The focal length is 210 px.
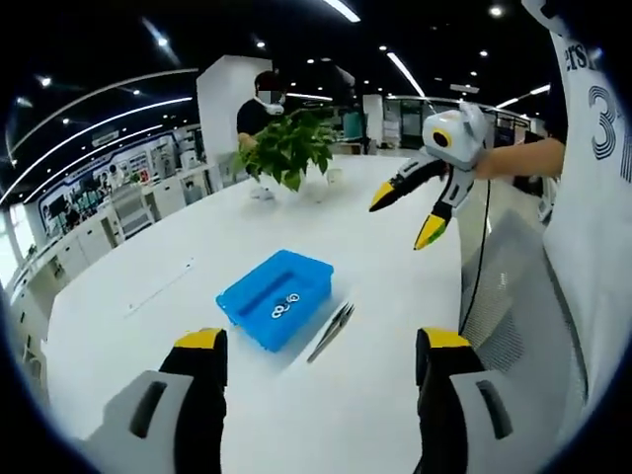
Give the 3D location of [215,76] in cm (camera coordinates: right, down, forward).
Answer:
(-181.4, -280.6, 246.8)

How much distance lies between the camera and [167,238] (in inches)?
24.66

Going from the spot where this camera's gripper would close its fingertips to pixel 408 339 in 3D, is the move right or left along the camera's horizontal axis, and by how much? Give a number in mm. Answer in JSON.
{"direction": "right", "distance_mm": 125}

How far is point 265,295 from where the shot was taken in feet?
1.199

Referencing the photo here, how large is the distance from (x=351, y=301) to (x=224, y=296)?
211mm

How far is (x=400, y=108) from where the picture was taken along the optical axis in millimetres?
5071

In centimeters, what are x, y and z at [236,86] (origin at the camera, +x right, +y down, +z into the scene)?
(-139.8, -253.4, 260.4)

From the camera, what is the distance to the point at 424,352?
82 millimetres

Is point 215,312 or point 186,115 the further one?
point 186,115

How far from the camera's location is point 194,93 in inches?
127.05

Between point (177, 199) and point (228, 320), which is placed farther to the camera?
point (177, 199)

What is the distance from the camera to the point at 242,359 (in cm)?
25.1

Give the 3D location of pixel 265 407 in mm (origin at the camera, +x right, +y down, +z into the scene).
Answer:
(-68, 210, 188)

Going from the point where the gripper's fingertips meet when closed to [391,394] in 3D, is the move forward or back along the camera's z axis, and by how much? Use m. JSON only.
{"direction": "forward", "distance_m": 0.075}

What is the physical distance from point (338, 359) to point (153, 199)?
268.7 centimetres

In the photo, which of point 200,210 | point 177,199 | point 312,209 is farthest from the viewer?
point 177,199

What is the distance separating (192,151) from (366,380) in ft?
12.508

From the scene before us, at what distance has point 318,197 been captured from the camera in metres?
0.804

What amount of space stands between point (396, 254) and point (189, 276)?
49.3 centimetres

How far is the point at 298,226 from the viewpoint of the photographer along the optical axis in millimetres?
604

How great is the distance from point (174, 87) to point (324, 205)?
196.22 inches

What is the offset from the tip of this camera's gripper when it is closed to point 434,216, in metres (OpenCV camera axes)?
(0.142, -0.085, 0.122)

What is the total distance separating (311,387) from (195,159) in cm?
374.6

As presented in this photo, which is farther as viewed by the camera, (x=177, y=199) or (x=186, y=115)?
(x=186, y=115)

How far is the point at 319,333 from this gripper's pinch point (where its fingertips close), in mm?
194

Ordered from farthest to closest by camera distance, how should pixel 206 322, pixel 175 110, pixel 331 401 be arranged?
pixel 175 110
pixel 206 322
pixel 331 401

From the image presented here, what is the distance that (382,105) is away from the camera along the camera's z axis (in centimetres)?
520.6
